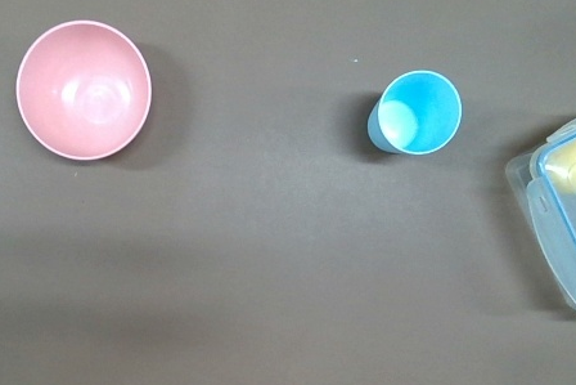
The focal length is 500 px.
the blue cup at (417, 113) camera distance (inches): 20.7
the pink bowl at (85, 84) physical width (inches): 5.2
